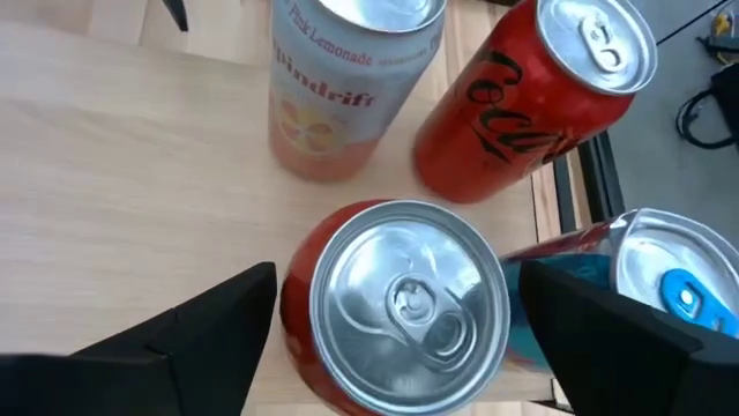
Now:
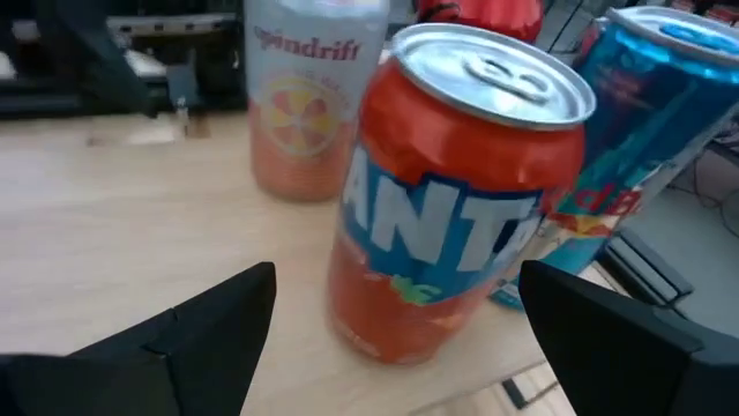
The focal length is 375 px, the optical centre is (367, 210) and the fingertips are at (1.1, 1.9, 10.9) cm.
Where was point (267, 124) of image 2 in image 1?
[278, 117]
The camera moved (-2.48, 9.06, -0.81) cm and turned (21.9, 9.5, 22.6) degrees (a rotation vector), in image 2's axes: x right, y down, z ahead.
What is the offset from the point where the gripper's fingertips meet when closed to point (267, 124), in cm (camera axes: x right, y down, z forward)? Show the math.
Same point in image 1: (278, 117)
Lens distortion: small
Without the rotation = (278, 117) rotated by (-21.9, -9.5, -22.6) degrees = (208, 315)
Parallax in y = 315 - 124 = 191 px
Pixels from centre = 315 - 210 = 105 px
Depth = (focal length * move down - pixels from centre * move ahead) / parallax = (375 * 9.06 - 105 * (-0.81)) / 191 = (3397.5 - (-85.05)) / 191 = 3482.55 / 191 = 18.2 cm
Right of the camera = (x - centre x) * depth / focal length = (267 - 367) * 18.2 / 375 = -4.9 cm
Down from the camera = (y - centre y) * depth / focal length = (124 - 210) * 18.2 / 375 = -4.2 cm
Offset = (right, down, depth) - fingertips = (-4.9, -4.2, 18.2) - (1.1, 1.9, 10.9) = (-6.0, -6.1, 7.3) cm
Is that point where the fingertips would close? no
